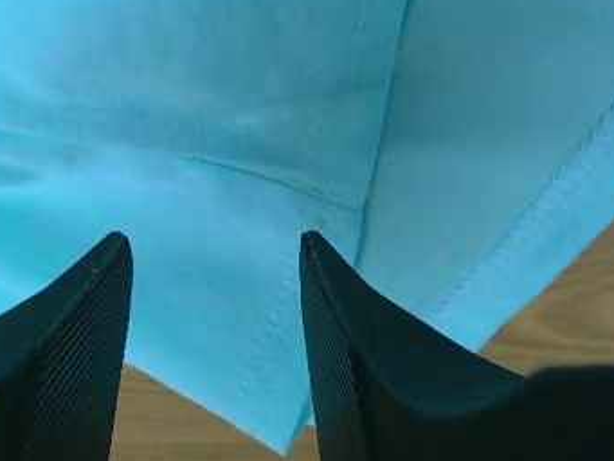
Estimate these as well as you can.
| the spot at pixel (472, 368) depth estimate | 83 millimeters |
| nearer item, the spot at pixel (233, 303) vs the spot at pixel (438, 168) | the spot at pixel (438, 168) |
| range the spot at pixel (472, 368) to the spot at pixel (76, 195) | 143 millimeters |
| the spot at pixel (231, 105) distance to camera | 165 millimeters |
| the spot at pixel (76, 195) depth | 197 millimeters |
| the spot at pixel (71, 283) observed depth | 113 millimeters |
